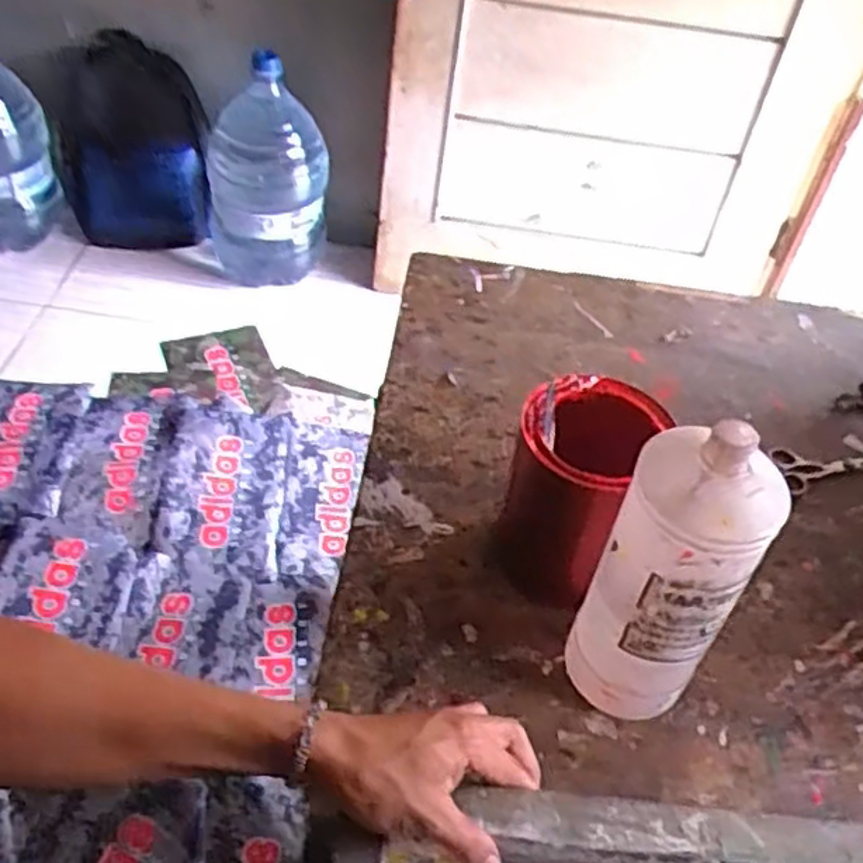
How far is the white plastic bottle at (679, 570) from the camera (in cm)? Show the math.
Edge pixels: (753, 425), (585, 701)
Actual size ≈ 19.8 cm
Size in pixels = √((753 - 585)² + (701 - 425)²) = 323 px
Focal length ≈ 890 px
Distance from the camera = focal length · actual size / size in pixels = 890 · 19.8 / 323 = 54.6 cm
